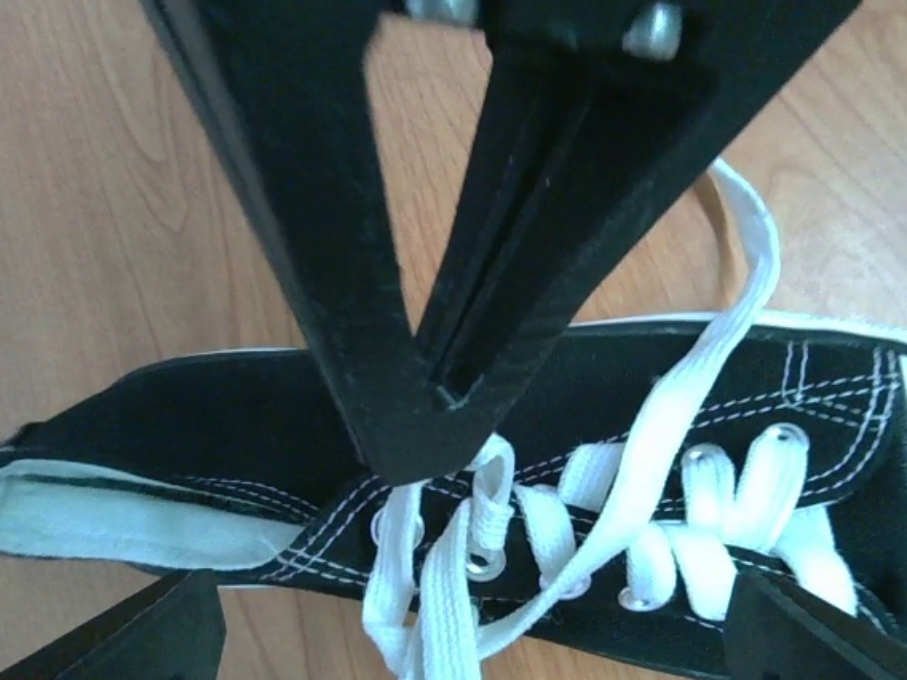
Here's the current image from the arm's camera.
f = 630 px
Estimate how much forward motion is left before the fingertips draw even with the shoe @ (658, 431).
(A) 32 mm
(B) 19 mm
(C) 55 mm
A
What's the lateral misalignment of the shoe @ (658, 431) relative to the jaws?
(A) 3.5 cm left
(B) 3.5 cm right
B
